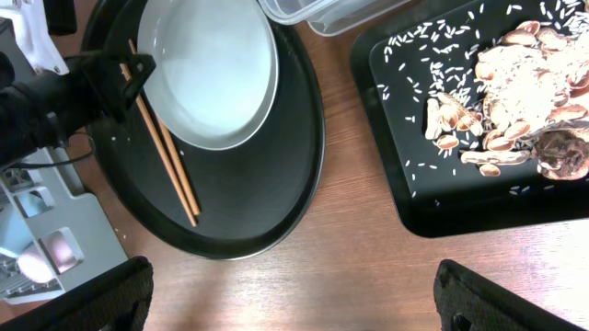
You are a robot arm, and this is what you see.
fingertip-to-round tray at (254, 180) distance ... 274 millimeters
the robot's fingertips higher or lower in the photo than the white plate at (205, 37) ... lower
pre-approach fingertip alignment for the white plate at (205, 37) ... 98 millimeters left, 63 millimeters up
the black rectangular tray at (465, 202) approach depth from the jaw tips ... 168 millimeters
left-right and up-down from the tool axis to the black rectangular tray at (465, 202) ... 161 millimeters right, 76 millimeters down
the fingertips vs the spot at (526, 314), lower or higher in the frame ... higher
